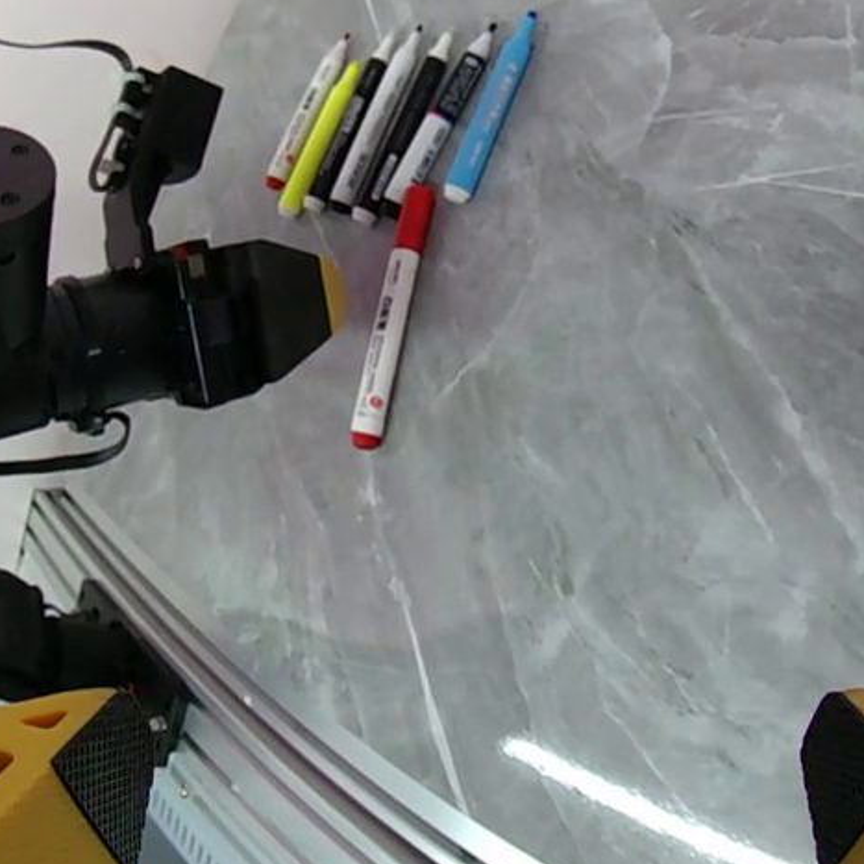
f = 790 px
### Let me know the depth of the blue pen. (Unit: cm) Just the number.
41.1

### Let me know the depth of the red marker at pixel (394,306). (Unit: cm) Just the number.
41.0

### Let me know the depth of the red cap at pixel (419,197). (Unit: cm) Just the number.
42.1

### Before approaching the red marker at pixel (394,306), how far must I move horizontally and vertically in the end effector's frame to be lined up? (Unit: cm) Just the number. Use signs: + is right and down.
-4.3, 7.8

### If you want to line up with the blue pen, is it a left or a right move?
right

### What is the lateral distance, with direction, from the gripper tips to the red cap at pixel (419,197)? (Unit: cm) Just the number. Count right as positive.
-3.1

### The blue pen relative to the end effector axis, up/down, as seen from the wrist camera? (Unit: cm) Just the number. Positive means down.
-2.8

